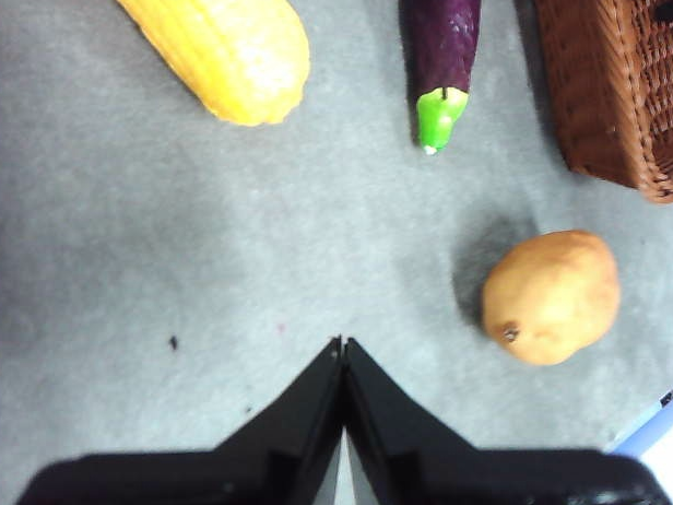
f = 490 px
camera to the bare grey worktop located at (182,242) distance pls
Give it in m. Around 0.182 m.
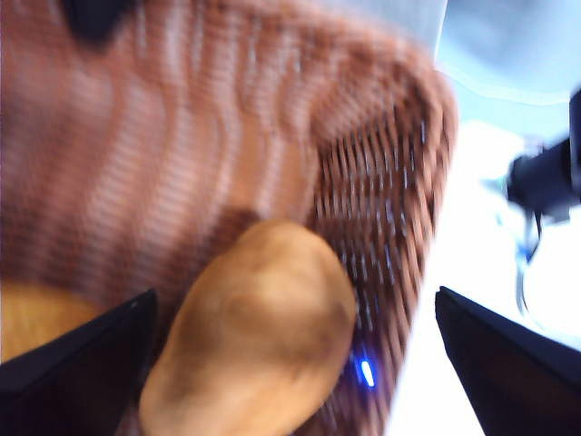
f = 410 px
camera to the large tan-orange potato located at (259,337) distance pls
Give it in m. Around 0.142 m.
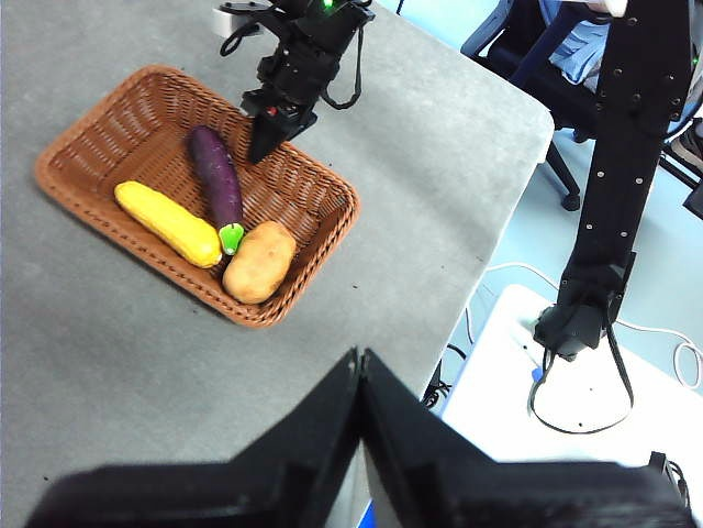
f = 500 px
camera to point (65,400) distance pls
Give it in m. Around 0.459 m.
